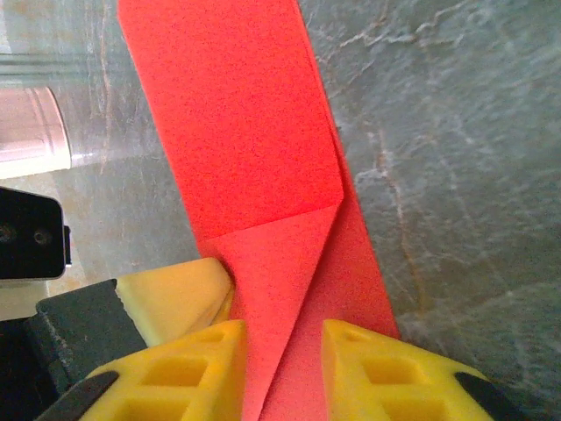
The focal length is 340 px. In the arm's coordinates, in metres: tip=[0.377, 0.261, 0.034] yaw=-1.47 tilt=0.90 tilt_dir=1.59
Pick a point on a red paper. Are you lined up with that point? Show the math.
Red paper: pixel (229, 74)
Going straight down, the gripper lands at: (319, 317)
Gap right in the image ≈ -0.041 m
Gap up in the image ≈ 0.066 m
Image right, in the arm's axes = (cos(yaw), sin(yaw)) = (cos(-1.47), sin(-1.47)) = (0.101, -0.995)
Image up, in the arm's axes = (-sin(yaw), cos(yaw)) = (0.995, 0.101)
Move = gap right * image right + gap up * image up = -0.041 * (0.101, -0.995) + 0.066 * (0.995, 0.101) = (0.062, 0.047) m
Target = tip + move = (0.377, 0.261) + (0.062, 0.047) = (0.439, 0.308) m
Length of the move = sqrt(0.062^2 + 0.047^2) = 0.078 m
Lined up (within 0.02 m)? 0.078 >= 0.02, so no
